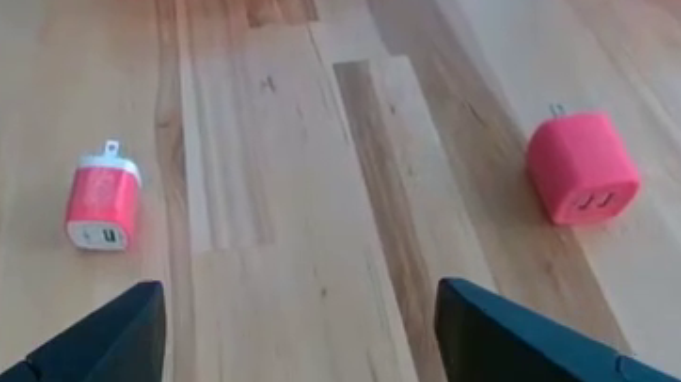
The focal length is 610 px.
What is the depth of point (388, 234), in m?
0.287
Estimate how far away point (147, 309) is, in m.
0.091
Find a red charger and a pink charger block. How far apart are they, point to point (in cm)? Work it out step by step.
Red charger: pixel (102, 204), depth ≈ 27.2 cm
Pink charger block: pixel (584, 172), depth ≈ 26.1 cm
Offset across the image ≈ 21.0 cm
Depth offset = 27.2 - 26.1 = 1.1 cm
Total distance = √(offset across the image² + depth offset²) = √(21.0² + 1.1²) = 21.0 cm
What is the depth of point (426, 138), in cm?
31.9
